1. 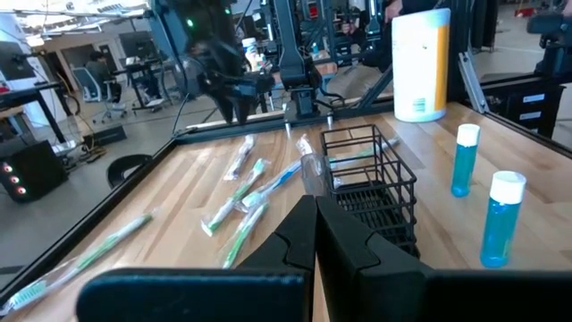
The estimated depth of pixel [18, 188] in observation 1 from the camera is 291.3 cm.
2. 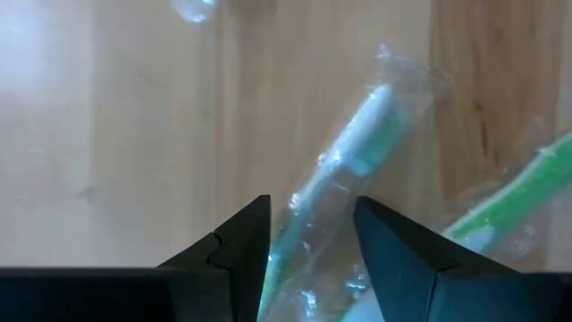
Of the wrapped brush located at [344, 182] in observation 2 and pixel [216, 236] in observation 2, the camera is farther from the wrapped brush located at [344, 182] in observation 2.
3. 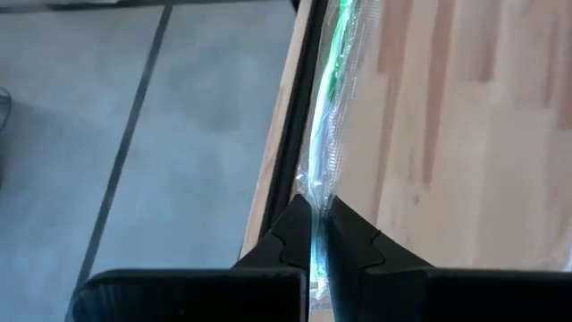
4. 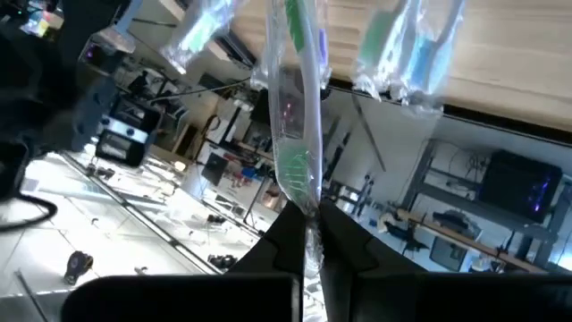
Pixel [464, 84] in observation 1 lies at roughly 67.5 cm from the camera.
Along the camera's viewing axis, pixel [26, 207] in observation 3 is 179.3 cm out.
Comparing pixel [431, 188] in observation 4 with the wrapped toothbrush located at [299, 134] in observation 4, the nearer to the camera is the wrapped toothbrush located at [299, 134] in observation 4.
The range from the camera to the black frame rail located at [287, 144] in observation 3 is 32.1 cm.
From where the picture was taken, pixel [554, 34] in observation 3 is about 26.7 cm away.
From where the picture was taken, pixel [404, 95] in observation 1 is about 62.7 cm away.
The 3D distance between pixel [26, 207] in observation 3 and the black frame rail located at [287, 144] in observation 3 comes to 222.3 cm.
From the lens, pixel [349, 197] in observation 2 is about 10.7 cm away.
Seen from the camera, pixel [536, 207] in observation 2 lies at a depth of 9.9 cm.
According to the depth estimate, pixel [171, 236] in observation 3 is 144.7 cm from the camera.
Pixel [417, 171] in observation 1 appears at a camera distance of 44.7 cm.
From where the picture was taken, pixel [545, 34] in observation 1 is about 67.8 cm away.
